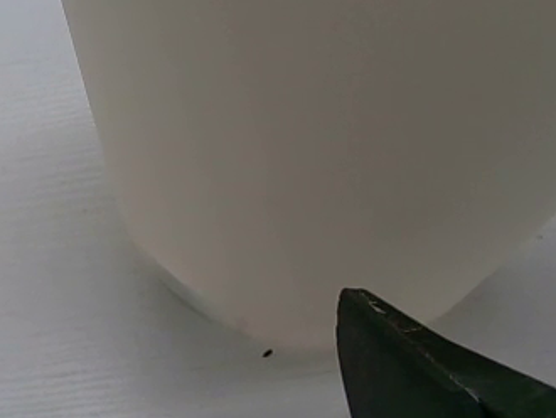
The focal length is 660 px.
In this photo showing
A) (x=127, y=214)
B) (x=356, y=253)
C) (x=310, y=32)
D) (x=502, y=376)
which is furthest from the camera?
(x=127, y=214)

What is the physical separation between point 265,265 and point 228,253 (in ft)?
0.038

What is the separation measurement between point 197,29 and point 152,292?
138 mm

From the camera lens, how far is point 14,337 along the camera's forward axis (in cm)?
22.9

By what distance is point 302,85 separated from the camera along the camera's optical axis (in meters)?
0.135

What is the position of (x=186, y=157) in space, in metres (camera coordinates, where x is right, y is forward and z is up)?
(-0.024, 0.168, 0.013)

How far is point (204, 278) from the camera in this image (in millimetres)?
221

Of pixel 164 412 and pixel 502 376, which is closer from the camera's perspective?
pixel 502 376

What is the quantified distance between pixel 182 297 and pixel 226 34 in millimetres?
137

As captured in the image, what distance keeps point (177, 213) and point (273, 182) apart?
45 mm

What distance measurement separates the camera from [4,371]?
22.2 cm

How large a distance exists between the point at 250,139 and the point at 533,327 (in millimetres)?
155

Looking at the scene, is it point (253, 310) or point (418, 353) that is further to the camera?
point (253, 310)

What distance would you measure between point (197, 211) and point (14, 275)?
99 mm

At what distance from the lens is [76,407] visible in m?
0.219

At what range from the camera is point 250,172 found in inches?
6.40

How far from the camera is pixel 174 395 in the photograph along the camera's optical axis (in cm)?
22.5

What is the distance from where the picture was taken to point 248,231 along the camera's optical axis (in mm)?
186

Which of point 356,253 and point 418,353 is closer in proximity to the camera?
point 418,353

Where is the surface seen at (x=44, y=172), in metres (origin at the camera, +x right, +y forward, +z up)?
(-0.099, 0.270, 0.016)

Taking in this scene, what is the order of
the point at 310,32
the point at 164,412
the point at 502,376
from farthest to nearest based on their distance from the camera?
1. the point at 164,412
2. the point at 310,32
3. the point at 502,376

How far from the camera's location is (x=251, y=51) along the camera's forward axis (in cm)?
13.0

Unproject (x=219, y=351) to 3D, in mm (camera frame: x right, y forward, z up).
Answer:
(-21, 236, -51)
